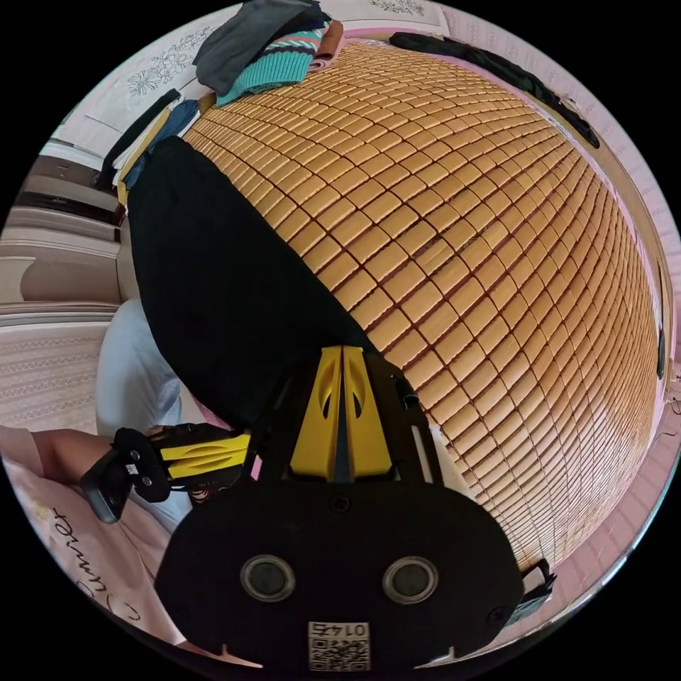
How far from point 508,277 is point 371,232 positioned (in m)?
0.134

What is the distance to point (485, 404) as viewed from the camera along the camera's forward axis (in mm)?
148

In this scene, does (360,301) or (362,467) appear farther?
(360,301)

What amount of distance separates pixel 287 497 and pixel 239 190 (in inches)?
10.92

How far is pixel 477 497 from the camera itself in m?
0.149

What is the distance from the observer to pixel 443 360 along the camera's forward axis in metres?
0.152

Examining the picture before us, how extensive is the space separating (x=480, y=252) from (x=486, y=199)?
67 mm

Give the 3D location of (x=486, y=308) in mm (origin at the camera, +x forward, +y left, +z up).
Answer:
(144, -125, 33)

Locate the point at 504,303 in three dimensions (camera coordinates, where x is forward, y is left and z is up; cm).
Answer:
(14.2, -14.6, 3.9)

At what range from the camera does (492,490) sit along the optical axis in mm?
146

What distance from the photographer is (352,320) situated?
156 millimetres

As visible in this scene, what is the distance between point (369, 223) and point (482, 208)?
0.116m

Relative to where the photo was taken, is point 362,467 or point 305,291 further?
point 305,291

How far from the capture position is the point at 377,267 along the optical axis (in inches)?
6.10

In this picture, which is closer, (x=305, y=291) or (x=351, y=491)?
(x=351, y=491)

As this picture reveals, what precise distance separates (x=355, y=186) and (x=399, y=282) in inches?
4.15

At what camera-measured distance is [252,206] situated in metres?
0.163

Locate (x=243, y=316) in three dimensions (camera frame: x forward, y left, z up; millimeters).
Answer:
(167, 90, 28)

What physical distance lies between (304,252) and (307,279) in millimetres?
29

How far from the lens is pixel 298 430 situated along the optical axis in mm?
69

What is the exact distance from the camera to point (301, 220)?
0.529 feet
